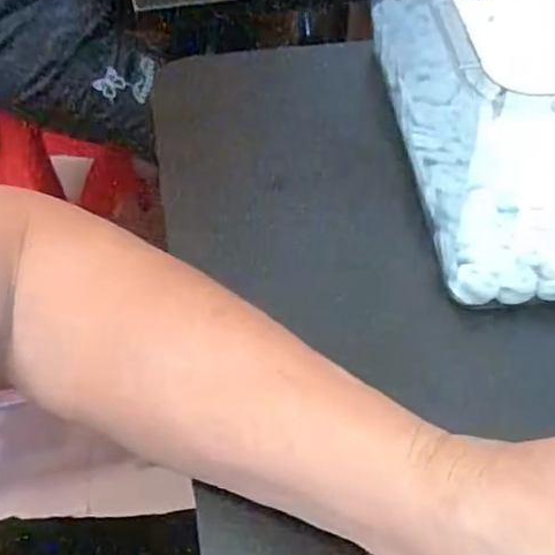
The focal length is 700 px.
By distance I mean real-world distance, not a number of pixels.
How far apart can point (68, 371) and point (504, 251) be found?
0.733ft

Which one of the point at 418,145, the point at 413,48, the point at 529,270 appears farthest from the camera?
the point at 413,48

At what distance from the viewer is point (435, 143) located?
406 millimetres

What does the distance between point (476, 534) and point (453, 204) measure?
21.6 cm

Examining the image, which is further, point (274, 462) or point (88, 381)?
point (88, 381)

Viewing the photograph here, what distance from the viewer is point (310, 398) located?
0.828 ft

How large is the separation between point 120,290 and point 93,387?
4.1 centimetres

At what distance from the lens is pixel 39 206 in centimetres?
32.0

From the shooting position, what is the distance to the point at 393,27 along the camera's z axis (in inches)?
18.95

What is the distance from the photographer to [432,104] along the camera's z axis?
431 mm

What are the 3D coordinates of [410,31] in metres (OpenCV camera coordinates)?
(0.089, -0.164, 0.472)

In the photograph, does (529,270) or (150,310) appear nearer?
(150,310)

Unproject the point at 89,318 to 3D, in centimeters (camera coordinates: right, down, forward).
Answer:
(-7.7, 1.7, 29.0)

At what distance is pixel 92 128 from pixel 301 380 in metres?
0.700

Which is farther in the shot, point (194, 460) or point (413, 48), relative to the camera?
point (413, 48)

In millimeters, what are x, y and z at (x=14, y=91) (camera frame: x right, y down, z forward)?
(-312, -221, 849)

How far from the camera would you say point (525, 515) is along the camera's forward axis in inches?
7.88

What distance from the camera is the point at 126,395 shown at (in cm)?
27.7

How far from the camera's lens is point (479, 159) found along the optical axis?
0.391 metres

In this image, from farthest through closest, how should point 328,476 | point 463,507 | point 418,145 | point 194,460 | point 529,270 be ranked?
1. point 418,145
2. point 529,270
3. point 194,460
4. point 328,476
5. point 463,507

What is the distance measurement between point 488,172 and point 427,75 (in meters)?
0.091

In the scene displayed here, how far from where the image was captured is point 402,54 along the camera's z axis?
1.510ft

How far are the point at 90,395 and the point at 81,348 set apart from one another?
19 mm
